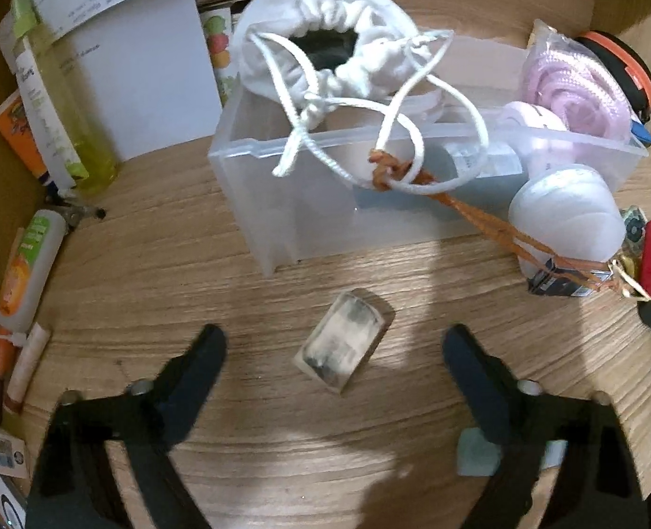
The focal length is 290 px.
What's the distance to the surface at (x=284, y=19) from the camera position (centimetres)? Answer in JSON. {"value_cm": 7.3}
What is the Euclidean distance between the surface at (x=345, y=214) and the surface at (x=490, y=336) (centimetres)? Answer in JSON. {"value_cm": 8.9}
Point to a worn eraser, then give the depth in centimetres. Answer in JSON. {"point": [342, 348], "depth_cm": 11.3}
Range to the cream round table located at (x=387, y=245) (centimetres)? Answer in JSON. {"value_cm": null}
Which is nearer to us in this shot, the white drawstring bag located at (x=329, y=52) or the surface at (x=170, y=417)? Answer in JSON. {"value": "surface at (x=170, y=417)"}
